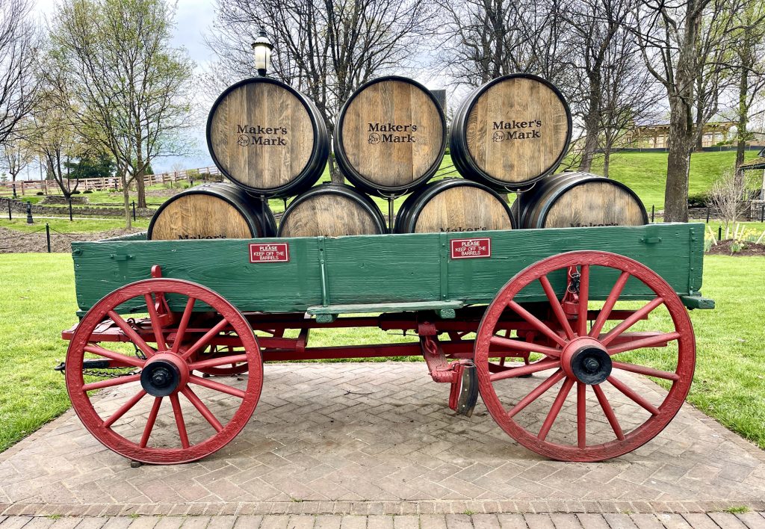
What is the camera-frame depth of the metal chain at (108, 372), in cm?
345.5
